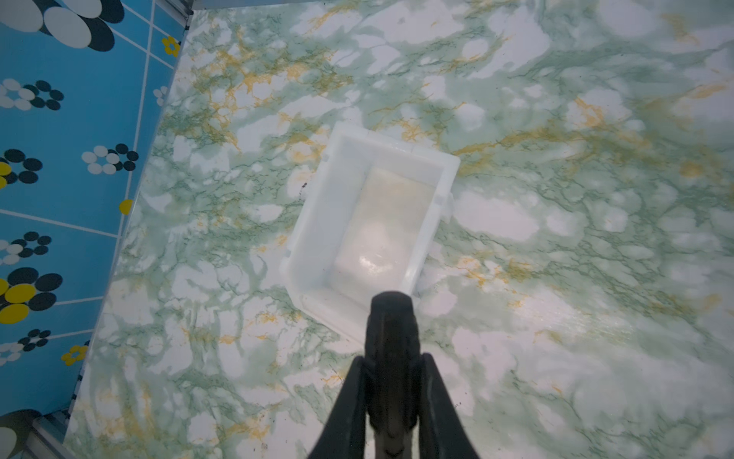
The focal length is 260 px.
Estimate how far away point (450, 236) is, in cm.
27.2
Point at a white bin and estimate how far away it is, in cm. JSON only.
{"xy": [378, 190], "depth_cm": 30.3}
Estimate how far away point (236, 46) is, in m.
0.42
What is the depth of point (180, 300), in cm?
37.6
